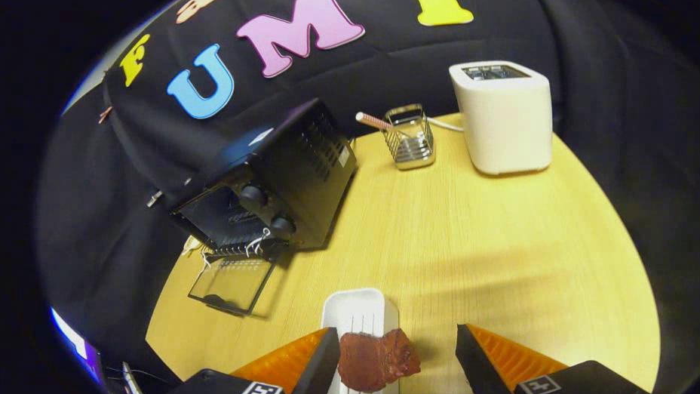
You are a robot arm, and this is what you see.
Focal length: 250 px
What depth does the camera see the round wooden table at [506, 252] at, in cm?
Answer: 23.3
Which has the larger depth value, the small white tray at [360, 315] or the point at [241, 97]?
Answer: point at [241, 97]
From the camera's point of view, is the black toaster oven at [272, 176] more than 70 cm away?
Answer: No
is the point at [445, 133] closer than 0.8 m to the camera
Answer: Yes
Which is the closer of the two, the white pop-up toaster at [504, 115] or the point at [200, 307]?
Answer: white pop-up toaster at [504, 115]
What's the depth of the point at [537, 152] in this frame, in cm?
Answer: 27.7
